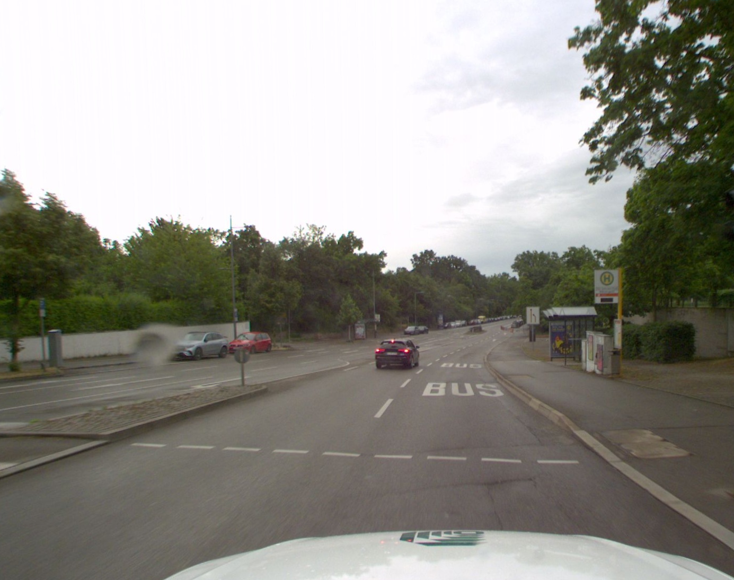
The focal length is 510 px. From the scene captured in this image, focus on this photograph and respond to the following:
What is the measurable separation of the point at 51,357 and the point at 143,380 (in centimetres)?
932

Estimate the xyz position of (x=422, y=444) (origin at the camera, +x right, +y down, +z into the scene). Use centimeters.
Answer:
(81, 217, 709)

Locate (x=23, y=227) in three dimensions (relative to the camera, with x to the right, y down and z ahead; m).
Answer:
(-12.25, -2.09, 20.85)

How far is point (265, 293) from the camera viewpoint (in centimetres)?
4428

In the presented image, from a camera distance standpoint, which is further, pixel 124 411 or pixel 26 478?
pixel 124 411

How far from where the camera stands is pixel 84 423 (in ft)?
26.9

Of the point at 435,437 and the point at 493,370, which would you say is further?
the point at 493,370

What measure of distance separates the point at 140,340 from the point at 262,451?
109 ft

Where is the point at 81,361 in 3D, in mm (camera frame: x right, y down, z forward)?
(-14452, 3768, 28533)

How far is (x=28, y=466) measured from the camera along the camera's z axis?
19.9 feet

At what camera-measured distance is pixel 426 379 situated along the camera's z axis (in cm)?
1807

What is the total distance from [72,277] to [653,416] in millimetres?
22103

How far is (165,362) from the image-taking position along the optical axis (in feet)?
93.9

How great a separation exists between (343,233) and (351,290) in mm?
9052

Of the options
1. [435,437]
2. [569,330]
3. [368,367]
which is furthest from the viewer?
[569,330]

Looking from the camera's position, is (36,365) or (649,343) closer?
(649,343)

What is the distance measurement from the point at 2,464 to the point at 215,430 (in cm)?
276

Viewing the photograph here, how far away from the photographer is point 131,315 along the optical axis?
36456 millimetres

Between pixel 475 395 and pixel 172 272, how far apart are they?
3520 centimetres

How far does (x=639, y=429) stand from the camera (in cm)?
696

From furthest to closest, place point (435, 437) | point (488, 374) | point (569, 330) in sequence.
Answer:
point (569, 330) > point (488, 374) > point (435, 437)

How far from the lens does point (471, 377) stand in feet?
63.9

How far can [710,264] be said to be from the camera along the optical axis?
22.6 metres
